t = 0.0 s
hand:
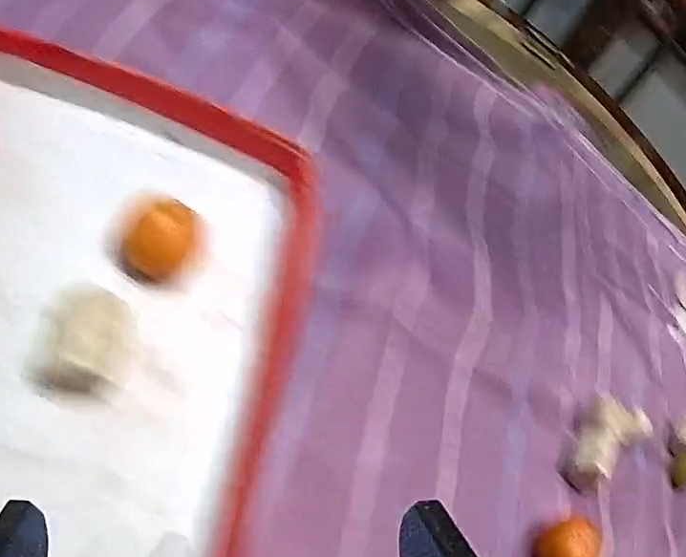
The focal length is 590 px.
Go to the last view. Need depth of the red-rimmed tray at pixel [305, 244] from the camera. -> 26.0cm
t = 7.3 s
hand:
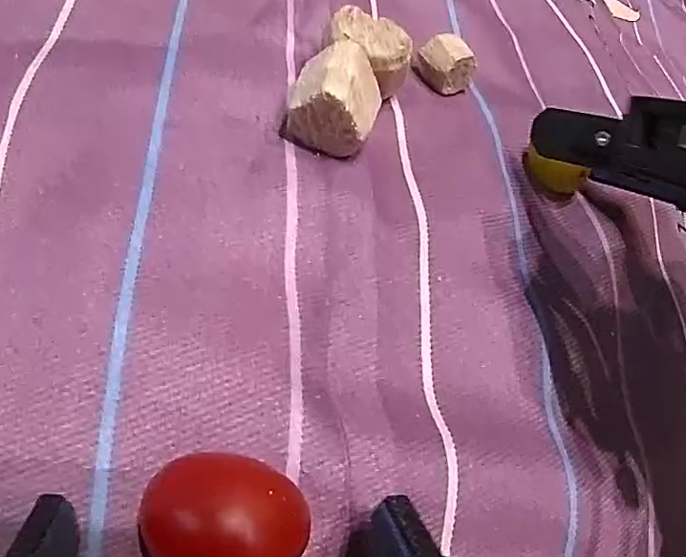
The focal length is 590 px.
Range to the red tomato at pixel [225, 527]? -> 9.8cm
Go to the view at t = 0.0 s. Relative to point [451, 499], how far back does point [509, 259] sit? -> 13.2cm
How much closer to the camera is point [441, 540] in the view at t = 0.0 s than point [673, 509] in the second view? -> 7.4cm
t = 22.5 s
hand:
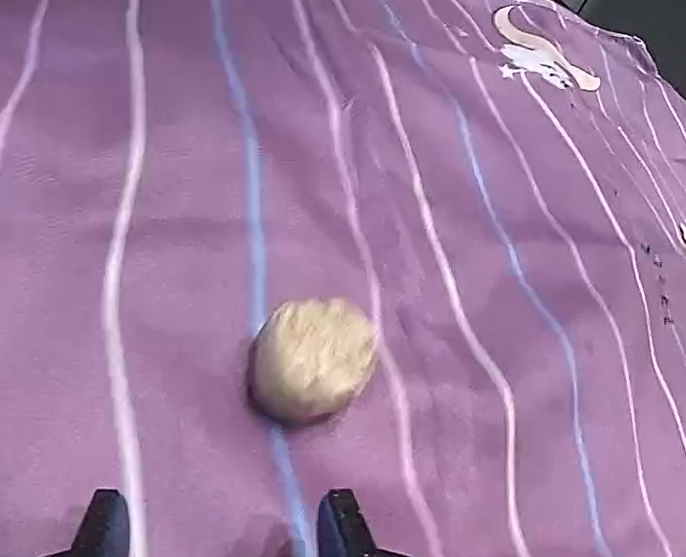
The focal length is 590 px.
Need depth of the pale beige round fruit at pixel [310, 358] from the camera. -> 15.0cm
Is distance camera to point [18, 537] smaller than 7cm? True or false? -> false
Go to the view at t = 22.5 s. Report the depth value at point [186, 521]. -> 13.5cm
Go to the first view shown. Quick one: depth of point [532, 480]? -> 29.4cm
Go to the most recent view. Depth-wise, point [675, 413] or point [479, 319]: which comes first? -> point [479, 319]
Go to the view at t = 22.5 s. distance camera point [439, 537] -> 16.4cm
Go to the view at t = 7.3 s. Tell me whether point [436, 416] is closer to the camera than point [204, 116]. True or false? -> true
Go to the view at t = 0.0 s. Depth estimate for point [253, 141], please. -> 29.5cm
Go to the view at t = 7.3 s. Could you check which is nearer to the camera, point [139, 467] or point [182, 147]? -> point [139, 467]
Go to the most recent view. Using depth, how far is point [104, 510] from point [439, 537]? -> 10.4cm
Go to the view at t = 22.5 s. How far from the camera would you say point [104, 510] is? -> 10.1cm
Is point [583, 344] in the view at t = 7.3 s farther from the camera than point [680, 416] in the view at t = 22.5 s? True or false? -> false
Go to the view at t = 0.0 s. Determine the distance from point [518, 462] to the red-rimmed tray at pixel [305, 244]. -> 16.2cm
